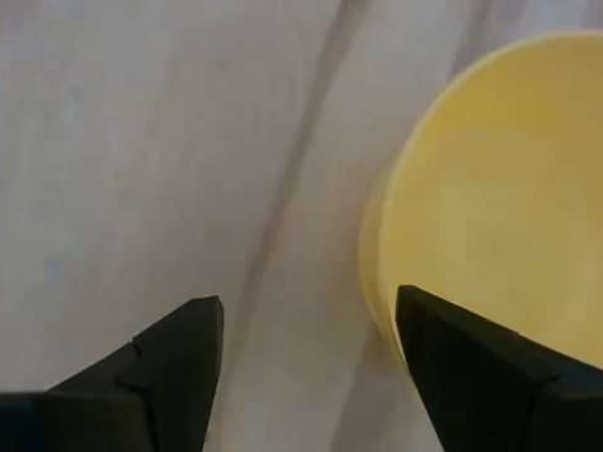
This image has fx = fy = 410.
- 3D dist the spot at (383, 146) to the spot at (426, 343) (cm): 8.6
- lens-to-spot at (383, 146) distance (cm): 15.7
- distance from camera to the spot at (24, 221) (cm): 12.3
